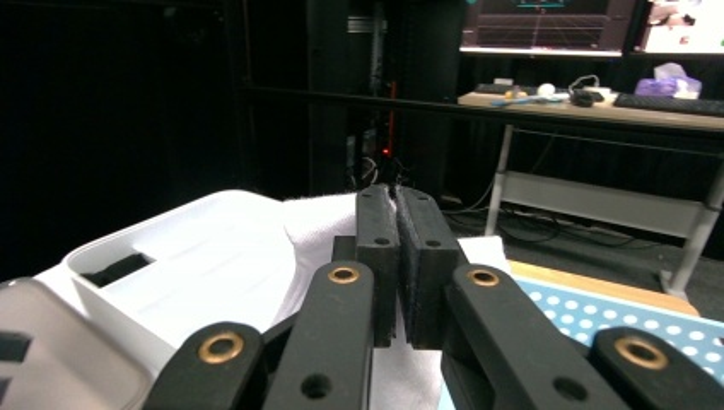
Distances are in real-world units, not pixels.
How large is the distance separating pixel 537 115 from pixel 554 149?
33.87 inches

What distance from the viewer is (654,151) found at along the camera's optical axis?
158.2 centimetres

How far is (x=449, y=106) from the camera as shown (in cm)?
111.2

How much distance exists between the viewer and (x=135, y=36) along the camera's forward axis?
121.1 centimetres

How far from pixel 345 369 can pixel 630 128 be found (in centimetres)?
115.4

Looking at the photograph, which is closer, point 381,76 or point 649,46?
point 649,46

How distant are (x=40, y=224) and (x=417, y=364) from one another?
4.327ft

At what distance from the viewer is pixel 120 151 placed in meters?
1.226

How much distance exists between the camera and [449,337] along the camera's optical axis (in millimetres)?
76

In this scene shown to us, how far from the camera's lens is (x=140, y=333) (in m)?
0.306

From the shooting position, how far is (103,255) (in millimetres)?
422

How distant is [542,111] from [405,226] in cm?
109.0

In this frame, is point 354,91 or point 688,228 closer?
point 688,228

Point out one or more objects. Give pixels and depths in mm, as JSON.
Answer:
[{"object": "white cloth", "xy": [320, 226], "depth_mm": 116}]

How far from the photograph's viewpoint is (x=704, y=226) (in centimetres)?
135.0

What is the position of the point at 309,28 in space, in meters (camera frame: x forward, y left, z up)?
(1.392, 0.193, 0.665)

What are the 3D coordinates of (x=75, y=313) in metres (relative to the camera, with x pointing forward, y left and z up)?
(0.411, 0.319, -0.121)

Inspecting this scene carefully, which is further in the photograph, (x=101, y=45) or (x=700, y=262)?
(x=700, y=262)
